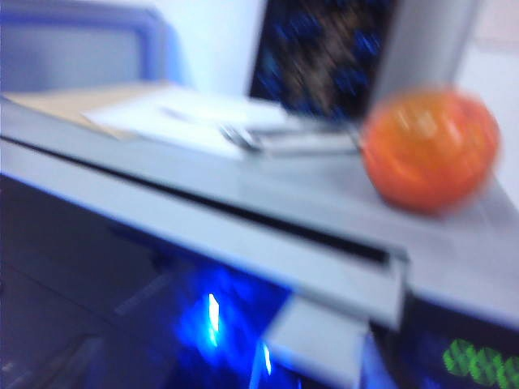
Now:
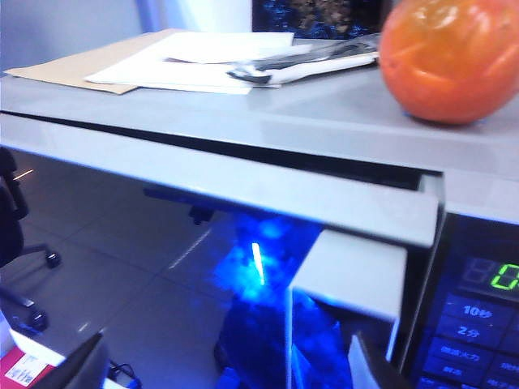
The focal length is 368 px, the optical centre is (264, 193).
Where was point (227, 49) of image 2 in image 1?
[223, 112]
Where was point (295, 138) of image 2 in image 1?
[280, 205]
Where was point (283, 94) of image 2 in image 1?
[271, 163]
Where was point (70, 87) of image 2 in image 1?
[70, 125]
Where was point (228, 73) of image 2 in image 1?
[223, 135]
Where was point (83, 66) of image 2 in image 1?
[84, 107]
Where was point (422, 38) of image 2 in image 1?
[399, 138]
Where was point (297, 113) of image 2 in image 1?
[283, 182]
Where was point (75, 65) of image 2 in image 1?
[77, 104]
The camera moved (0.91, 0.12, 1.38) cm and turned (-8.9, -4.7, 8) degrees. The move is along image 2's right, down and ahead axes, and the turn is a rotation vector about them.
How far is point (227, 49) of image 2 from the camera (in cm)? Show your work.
In image 1: (223, 112)
Lens distortion: small
With the camera's turn undone = (223, 112) rotated by (8.9, 4.7, -8) degrees = (237, 55)
Shift in x = 237 - 227 = 10 px
Pixels from centre = 237 - 264 = -27 px
Depth = (focal length * move right - pixels from centre * move ahead) / shift = (368 * 0.91 - (-27) * 1.38) / 10 = (334.88 - (-37.26)) / 10 = 372.14 / 10 = 37.2 cm
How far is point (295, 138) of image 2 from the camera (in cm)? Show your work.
In image 1: (280, 205)
Lens distortion: small
With the camera's turn undone = (280, 205) rotated by (8.9, 4.7, -8) degrees = (308, 143)
Shift in x = 308 - 295 = 13 px
Pixels from centre = 308 - 264 = 44 px
Depth = (focal length * move right - pixels from centre * move ahead) / shift = (368 * 0.91 - 44 * 1.38) / 13 = (334.88 - 60.72) / 13 = 274.16 / 13 = 21.1 cm
